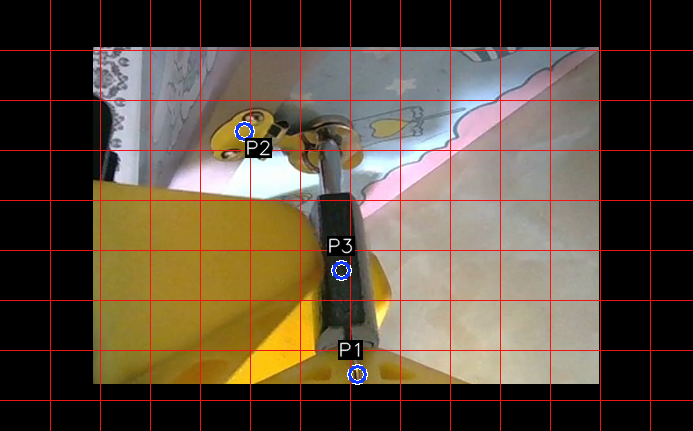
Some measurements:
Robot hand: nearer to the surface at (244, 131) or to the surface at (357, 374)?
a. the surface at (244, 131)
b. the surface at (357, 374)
b
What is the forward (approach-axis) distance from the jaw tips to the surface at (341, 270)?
1.1 centimetres.
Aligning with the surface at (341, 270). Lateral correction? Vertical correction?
0.2 centimetres left and 1.6 centimetres up.
